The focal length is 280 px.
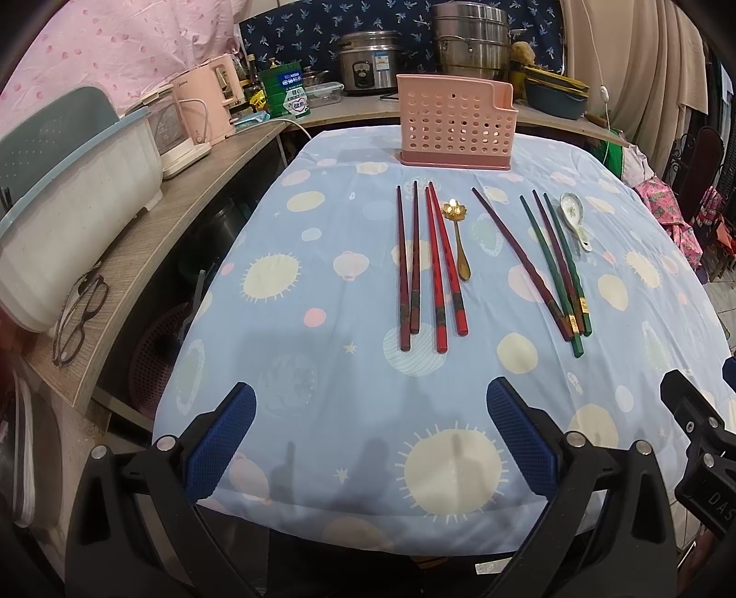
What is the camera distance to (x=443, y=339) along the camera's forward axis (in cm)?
20.7

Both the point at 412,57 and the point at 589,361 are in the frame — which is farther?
the point at 412,57

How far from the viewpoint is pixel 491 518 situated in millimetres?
123

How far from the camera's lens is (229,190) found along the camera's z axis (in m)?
0.616

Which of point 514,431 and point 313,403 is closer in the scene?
point 514,431

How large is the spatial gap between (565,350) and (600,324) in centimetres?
5.8

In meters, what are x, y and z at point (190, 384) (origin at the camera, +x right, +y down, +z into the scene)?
(-0.158, 0.076, 0.205)

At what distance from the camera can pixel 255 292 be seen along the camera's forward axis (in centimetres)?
26.3

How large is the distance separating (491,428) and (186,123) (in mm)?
847

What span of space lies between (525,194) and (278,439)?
405 millimetres

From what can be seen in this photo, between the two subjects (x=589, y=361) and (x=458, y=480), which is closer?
(x=458, y=480)

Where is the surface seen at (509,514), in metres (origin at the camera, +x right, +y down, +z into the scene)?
(0.088, 0.136, 0.122)

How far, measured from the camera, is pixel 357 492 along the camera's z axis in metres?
0.147

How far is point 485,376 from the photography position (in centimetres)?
18.8

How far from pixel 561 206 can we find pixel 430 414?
311 mm

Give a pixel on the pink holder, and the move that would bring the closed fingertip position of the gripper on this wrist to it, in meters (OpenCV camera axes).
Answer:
(455, 124), offset (0.128, -0.291, 0.216)

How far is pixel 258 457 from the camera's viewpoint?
0.542ft

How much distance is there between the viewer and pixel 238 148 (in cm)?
49.7
